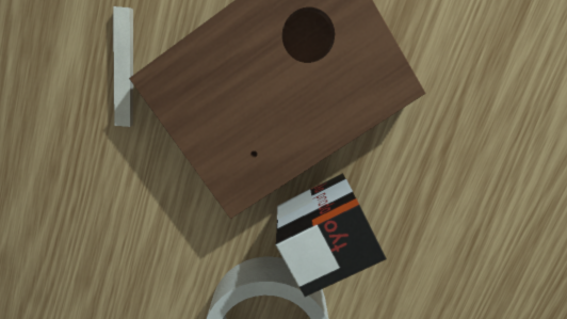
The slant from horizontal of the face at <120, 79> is 0°.
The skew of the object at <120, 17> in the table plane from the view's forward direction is 3°.
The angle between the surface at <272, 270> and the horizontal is 90°.
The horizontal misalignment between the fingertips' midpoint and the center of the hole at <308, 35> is 0.09 m.
